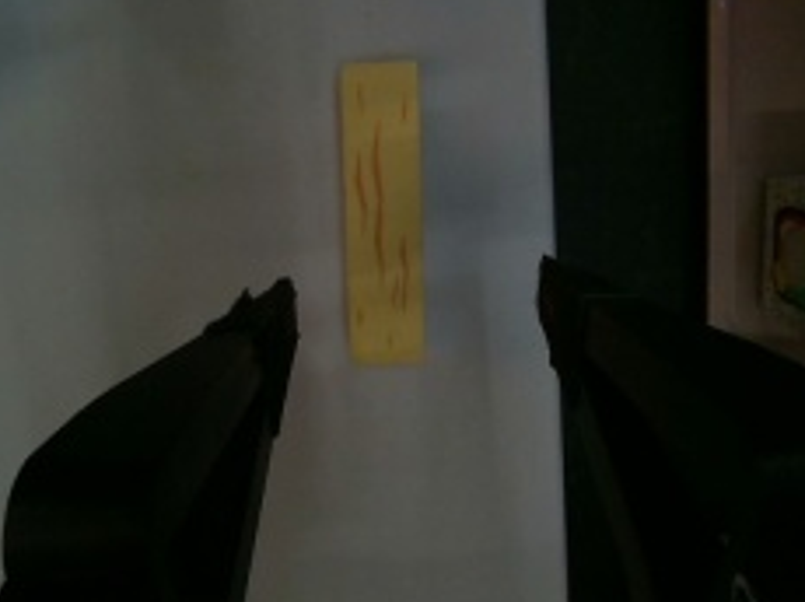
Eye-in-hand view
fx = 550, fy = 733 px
Any idea how wide the yellow block seen at column 383, row 218 is?
[1] 0.084 metres
[2] 0.016 metres
[3] 0.028 metres
[4] 0.048 metres
[3]
From the camera, how far is the white mat seen at column 152, row 169?
[1] 0.048 metres
[2] 0.125 metres
[3] 0.077 metres
[4] 0.201 metres
[4]
